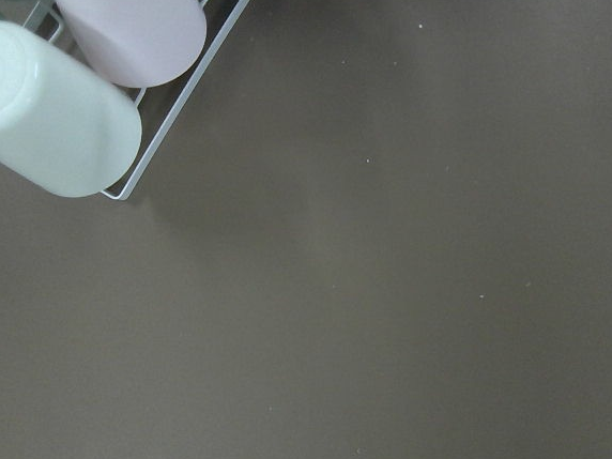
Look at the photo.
So how far away from us is the point at (x=281, y=314) in this picture in meters? Number only.

0.376

So how far away from us is the point at (x=505, y=365) in this picture in meters? Number only.

0.375

So how far away from us is the point at (x=320, y=93) in this picture in meters? Number only.

0.374

So how far away from us is the point at (x=40, y=302) in this picture in meters? Number only.

0.379

